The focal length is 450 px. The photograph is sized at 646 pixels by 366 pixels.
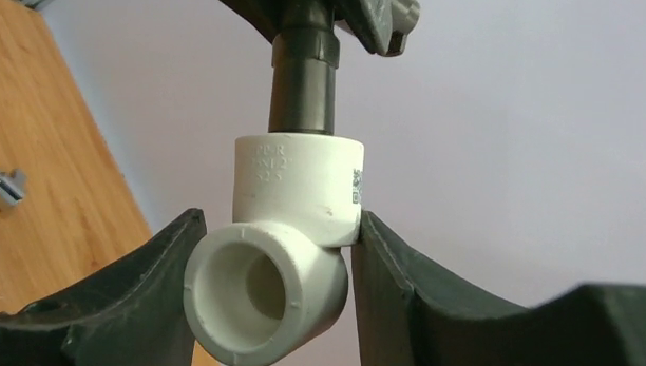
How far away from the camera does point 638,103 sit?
2.039 feet

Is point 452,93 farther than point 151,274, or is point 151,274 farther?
point 452,93

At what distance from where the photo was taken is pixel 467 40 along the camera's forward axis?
646 mm

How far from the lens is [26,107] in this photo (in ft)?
1.763

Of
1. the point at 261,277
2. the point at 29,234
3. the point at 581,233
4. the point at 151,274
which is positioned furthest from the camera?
the point at 581,233

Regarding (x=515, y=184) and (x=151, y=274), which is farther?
(x=515, y=184)

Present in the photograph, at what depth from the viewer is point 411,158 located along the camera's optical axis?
658 mm

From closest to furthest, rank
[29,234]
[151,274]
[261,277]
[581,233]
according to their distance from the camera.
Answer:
[151,274] < [261,277] < [29,234] < [581,233]

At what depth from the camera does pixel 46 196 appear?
495 mm

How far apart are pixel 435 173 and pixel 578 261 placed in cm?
21.5

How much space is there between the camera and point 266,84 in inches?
26.64

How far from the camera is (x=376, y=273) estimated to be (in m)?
0.095

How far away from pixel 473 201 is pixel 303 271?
1.902 feet

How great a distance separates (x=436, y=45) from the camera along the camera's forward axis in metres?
0.650

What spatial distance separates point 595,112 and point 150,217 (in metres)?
0.650

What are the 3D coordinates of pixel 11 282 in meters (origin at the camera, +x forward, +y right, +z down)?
(0.393, -0.289, 0.093)

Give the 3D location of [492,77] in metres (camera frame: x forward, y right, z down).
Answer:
(0.643, 0.231, -0.146)

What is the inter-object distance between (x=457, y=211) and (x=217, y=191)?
1.147ft

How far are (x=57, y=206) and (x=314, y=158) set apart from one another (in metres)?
0.493

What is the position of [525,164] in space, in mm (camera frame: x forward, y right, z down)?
(641, 271, -26)

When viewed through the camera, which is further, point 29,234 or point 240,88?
point 240,88

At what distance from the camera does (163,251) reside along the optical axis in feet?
0.325
